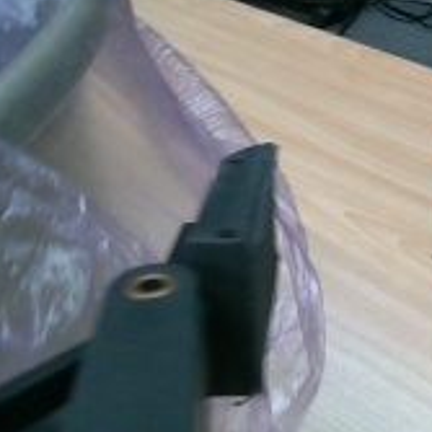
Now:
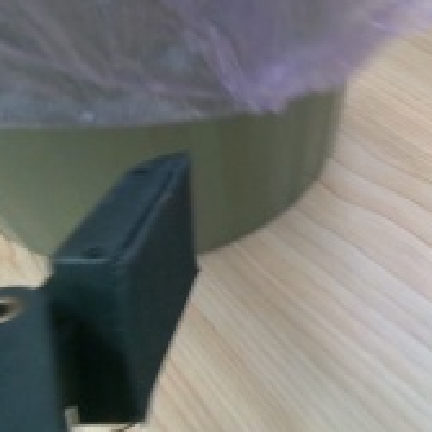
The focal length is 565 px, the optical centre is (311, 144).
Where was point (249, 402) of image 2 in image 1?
out of view
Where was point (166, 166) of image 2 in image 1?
on the gripper
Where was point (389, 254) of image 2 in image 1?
out of view
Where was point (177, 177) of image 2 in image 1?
on the gripper
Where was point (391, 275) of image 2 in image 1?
out of view
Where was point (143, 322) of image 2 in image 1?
on the gripper
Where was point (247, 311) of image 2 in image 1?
out of view
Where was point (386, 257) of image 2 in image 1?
out of view
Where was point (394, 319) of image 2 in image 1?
out of view
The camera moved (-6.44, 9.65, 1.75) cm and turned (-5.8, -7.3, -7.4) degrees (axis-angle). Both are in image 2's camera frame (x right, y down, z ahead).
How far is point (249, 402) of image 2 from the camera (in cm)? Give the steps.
Match in image 1: out of view, so can't triangulate
Estimated depth ≈ 16.9 cm
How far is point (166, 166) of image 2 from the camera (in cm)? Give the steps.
Match in image 1: it moves with the camera, so can't triangulate
Estimated depth ≈ 9.3 cm
